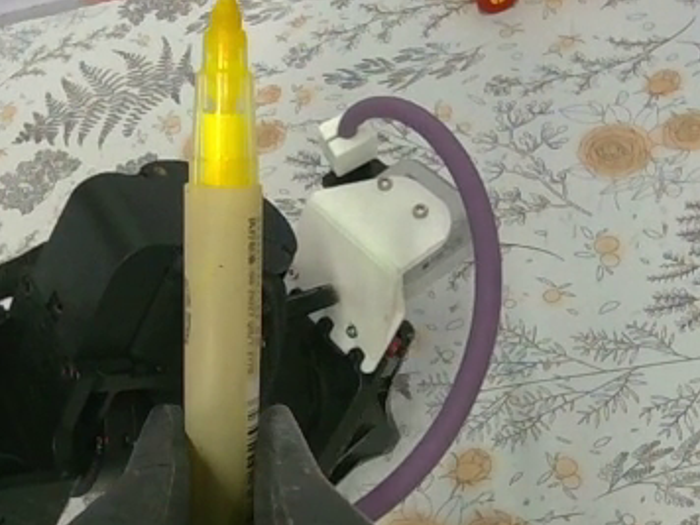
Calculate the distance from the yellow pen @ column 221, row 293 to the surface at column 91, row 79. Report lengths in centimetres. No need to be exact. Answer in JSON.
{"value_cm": 60}

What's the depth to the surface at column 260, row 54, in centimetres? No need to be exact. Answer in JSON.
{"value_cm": 64}

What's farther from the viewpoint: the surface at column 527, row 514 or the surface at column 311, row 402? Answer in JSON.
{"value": "surface at column 527, row 514"}

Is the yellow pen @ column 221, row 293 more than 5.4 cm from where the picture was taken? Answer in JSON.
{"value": true}

